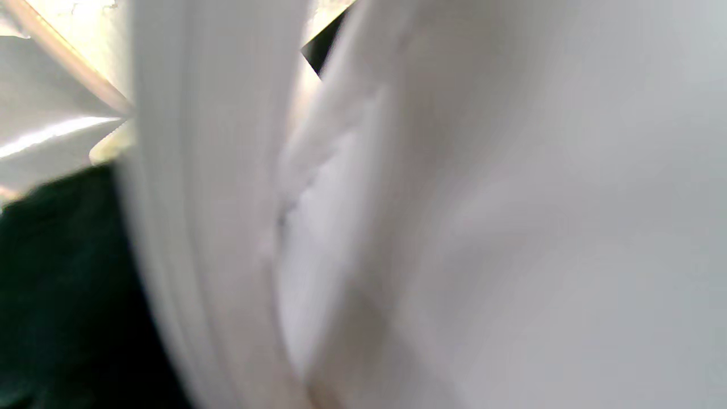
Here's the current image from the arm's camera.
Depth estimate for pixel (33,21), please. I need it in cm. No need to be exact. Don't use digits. fifty centimetres
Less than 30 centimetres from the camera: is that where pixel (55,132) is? no
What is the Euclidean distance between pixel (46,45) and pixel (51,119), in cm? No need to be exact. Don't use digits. sixteen centimetres
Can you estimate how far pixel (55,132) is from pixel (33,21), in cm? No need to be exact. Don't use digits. twenty-four centimetres
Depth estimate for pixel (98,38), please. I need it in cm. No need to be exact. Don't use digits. forty-two centimetres
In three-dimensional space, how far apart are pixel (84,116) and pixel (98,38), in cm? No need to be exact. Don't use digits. twelve centimetres
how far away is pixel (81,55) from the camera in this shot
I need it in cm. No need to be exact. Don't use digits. fifty-one centimetres
